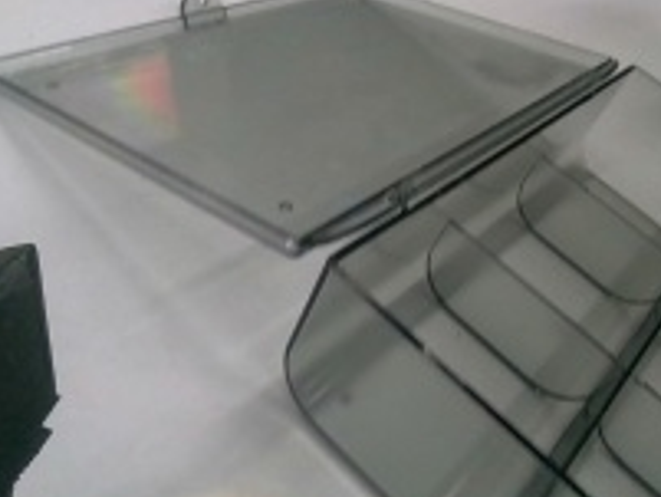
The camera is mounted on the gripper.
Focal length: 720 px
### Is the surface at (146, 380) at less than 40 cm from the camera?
Yes

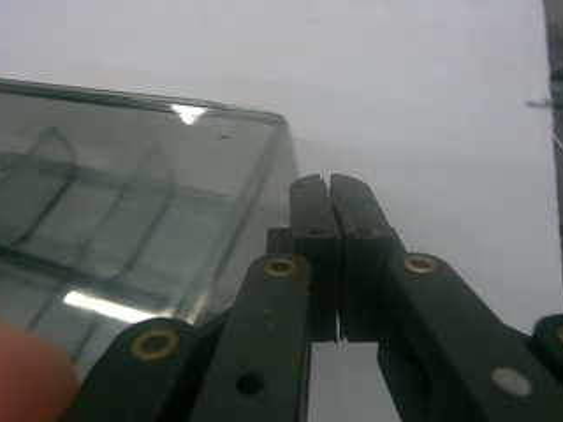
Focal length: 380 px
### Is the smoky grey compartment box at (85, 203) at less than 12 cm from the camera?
No

